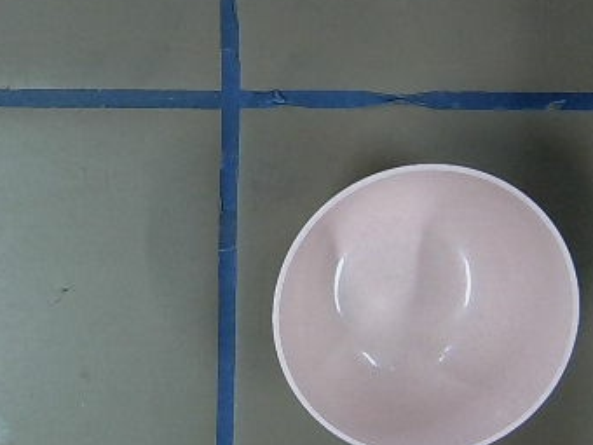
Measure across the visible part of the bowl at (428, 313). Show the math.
Actual size ≈ 15.0 cm
Edge pixels: (272, 312), (578, 312)
Apparent size = 578 - 272 = 306 px
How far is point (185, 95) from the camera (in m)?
0.442
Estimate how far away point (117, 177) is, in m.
0.451
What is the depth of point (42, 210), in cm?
45.4
